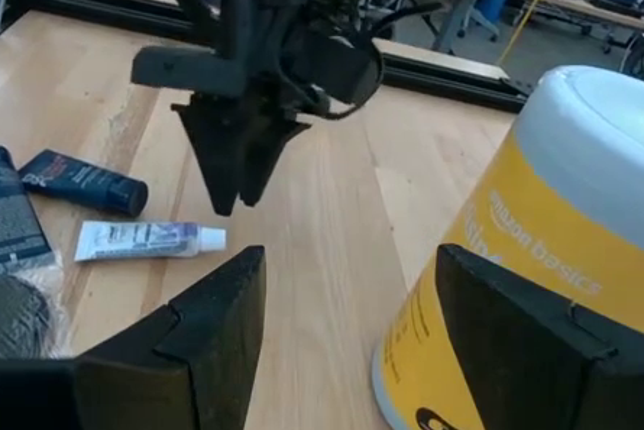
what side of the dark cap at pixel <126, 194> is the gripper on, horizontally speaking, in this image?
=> right
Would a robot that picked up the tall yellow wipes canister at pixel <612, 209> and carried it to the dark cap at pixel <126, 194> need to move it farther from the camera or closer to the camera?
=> farther
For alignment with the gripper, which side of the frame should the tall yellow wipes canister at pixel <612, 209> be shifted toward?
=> left
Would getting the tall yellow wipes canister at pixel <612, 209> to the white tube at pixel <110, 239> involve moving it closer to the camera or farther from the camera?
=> farther
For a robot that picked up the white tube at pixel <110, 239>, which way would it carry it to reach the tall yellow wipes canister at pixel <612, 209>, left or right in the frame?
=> right
